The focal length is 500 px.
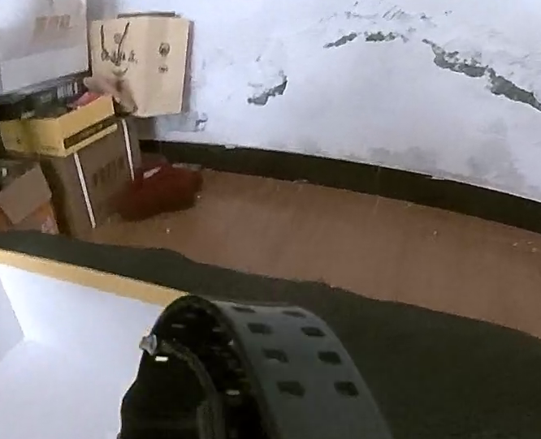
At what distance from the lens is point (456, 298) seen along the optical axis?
1.20 meters

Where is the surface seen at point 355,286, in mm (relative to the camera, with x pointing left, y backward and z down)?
(-215, -1241, 162)

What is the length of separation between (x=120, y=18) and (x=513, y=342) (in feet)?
4.77

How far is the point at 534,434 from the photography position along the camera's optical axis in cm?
34.0

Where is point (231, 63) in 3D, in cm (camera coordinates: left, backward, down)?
(11.2, -159.2, -52.0)

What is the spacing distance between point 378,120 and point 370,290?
585 millimetres

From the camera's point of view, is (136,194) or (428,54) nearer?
(428,54)

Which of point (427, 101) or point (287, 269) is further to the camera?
point (427, 101)

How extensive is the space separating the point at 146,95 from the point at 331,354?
5.113 ft

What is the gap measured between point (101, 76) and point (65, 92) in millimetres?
306

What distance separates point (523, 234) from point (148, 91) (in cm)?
127.1

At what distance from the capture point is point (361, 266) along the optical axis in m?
1.31

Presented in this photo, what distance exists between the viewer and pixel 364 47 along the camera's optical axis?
143.3 cm

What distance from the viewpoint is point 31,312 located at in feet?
1.32

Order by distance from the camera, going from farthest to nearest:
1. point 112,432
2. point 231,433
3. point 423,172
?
1. point 423,172
2. point 112,432
3. point 231,433

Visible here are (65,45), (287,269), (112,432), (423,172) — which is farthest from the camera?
(423,172)

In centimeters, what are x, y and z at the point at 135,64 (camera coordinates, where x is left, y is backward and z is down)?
(40.6, -150.1, -51.0)

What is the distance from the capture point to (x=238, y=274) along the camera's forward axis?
52.2 cm

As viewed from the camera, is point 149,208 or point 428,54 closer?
point 428,54

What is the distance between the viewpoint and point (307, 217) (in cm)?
152.5

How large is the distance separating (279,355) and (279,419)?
1.5 centimetres

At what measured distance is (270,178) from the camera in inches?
68.63

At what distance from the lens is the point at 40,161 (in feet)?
4.32
